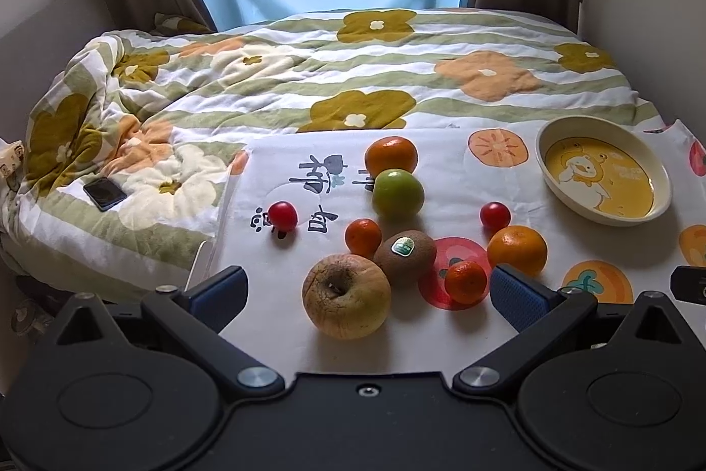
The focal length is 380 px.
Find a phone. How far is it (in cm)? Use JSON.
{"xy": [104, 193], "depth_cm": 75.6}
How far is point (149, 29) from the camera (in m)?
1.507
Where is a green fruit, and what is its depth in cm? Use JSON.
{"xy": [398, 191], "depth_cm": 38.8}
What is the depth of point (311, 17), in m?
1.341
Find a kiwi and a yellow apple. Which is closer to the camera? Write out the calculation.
Kiwi: at (404, 256), depth ≈ 33.7 cm
Yellow apple: at (346, 296), depth ≈ 29.0 cm
Comparison: 29.0 < 33.7
Closer: yellow apple
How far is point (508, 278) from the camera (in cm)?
12.6
